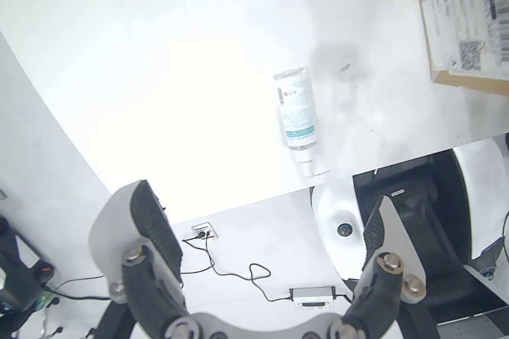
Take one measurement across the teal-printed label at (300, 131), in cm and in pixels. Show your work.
True span ~ 3.6 cm
Endpoints: (286, 135), (314, 129)
Span in the image = sqrt((314 - 286)**2 + (135 - 129)**2) = 29 px
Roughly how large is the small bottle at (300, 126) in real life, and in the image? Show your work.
True span ~ 14.0 cm
Endpoints: (289, 70), (311, 176)
Span in the image = sqrt((311 - 289)**2 + (176 - 70)**2) = 108 px
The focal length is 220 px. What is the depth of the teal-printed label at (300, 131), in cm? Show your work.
Depth = focal length * true span / span in the image = 220 * 3.6 / 29 = 27.3 cm
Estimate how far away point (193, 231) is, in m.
1.263
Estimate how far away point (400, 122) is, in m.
0.294
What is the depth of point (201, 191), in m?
0.376
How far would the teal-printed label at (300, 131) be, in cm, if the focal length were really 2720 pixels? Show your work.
Depth = focal length * true span / span in the image = 2720 * 3.6 / 29 = 337.7 cm
